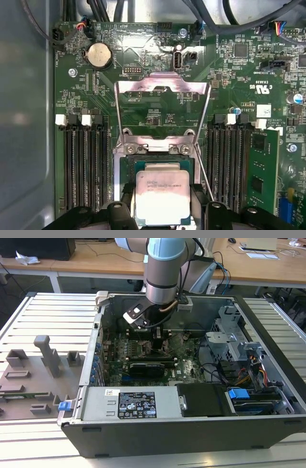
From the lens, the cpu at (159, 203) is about 0.150 metres away.
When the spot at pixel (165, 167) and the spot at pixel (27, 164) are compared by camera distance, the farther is the spot at pixel (165, 167).
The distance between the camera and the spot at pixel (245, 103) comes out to 0.168 metres.
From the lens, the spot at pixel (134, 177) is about 0.157 metres away.
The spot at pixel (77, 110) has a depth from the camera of 0.165 metres.
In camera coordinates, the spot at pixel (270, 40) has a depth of 0.166 metres.
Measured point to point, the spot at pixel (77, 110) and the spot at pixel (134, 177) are 0.075 metres apart.
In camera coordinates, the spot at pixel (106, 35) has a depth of 0.163 metres.
